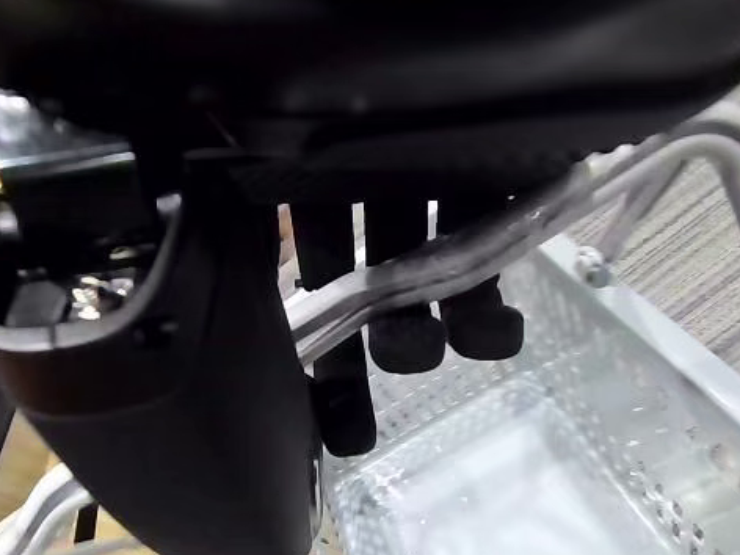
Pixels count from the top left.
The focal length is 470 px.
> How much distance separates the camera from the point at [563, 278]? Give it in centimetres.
29.5
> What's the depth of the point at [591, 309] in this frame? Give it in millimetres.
284
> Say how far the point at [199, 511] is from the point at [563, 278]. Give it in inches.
10.6
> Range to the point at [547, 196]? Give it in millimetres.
80
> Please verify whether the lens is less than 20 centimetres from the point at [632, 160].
yes
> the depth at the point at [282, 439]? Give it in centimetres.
7.7
